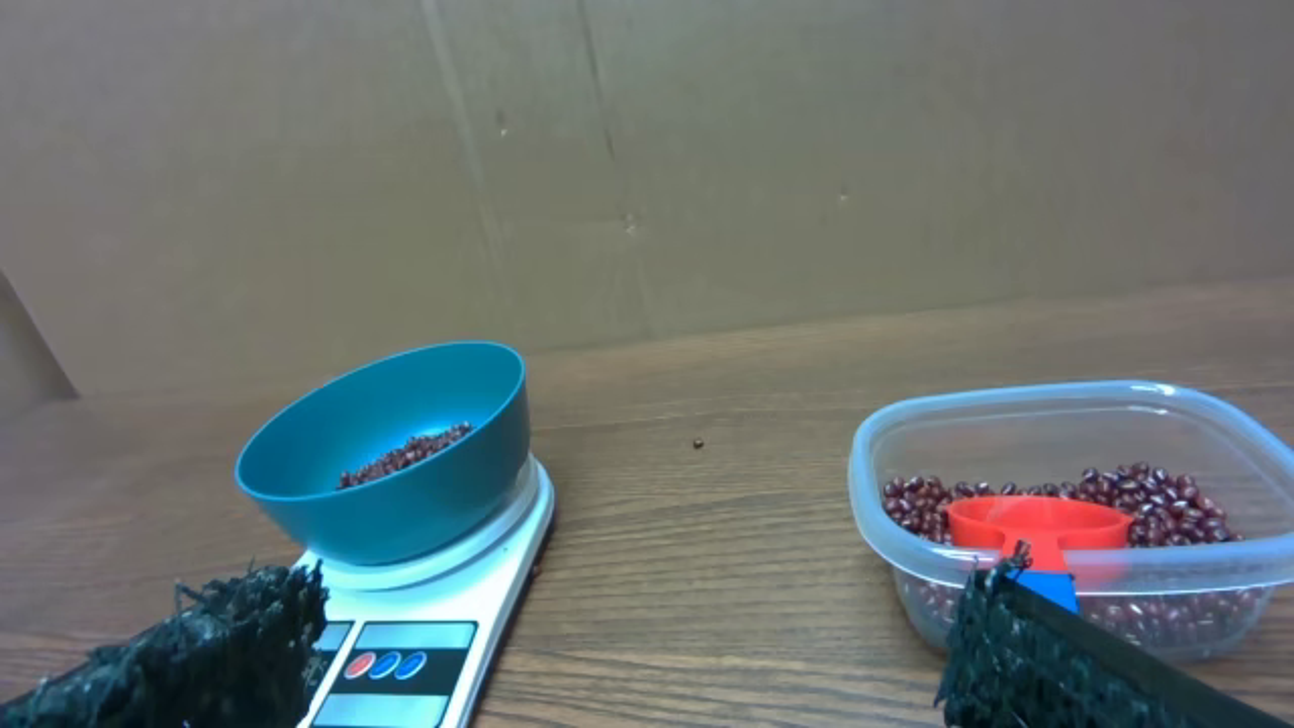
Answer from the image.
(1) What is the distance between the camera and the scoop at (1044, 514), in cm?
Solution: About 26.8 cm
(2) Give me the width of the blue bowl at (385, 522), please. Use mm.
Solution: About 137 mm
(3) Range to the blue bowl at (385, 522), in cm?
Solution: About 32.3 cm
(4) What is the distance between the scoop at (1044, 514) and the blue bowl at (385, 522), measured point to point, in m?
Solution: About 0.298 m
